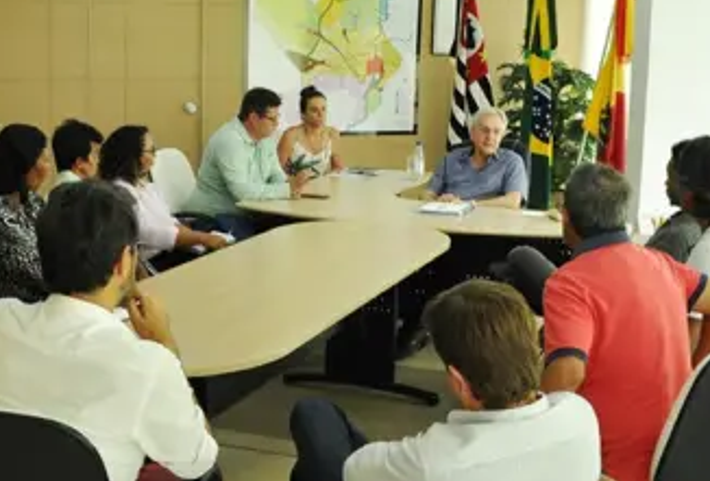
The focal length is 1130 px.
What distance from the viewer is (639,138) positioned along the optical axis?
6.74 meters

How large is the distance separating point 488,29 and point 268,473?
523 cm

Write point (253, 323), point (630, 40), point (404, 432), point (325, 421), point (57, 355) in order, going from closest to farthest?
point (57, 355), point (325, 421), point (253, 323), point (404, 432), point (630, 40)

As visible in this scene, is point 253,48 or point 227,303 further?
point 253,48

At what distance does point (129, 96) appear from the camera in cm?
791

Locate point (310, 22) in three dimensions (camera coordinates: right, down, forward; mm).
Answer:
(-328, -1594, 8271)

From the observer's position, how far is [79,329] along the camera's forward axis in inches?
86.7

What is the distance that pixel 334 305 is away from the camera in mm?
3498

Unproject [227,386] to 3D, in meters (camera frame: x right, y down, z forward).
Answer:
(-0.54, 0.62, 4.80)

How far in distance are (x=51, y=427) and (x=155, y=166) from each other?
12.8ft

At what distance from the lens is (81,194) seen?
2.34 metres

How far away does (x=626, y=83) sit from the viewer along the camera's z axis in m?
6.80

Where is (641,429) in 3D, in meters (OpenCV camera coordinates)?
(0.69, 0.46, 2.73)

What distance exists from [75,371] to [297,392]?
9.84ft

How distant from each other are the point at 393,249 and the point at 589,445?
99.2 inches

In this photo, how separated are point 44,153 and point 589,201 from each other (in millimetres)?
1933

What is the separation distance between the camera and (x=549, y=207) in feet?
20.0

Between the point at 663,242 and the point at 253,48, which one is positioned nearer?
the point at 663,242

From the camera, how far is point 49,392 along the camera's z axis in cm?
220

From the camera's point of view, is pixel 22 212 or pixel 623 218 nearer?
pixel 623 218

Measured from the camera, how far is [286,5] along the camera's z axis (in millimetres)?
8174

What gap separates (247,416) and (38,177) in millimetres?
1477

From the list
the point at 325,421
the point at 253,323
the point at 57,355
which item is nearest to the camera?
the point at 57,355
